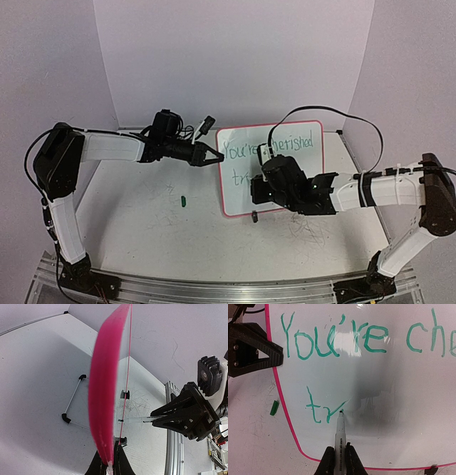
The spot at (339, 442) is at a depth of 0.095 m.
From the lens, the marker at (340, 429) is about 0.112 m away.
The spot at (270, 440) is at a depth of 0.258 m.
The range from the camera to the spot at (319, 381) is 0.129 m.
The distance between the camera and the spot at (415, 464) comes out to 0.153 m.
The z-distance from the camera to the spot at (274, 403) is 0.304 m.
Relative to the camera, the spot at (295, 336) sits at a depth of 0.112 m.
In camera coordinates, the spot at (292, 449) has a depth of 0.242 m.
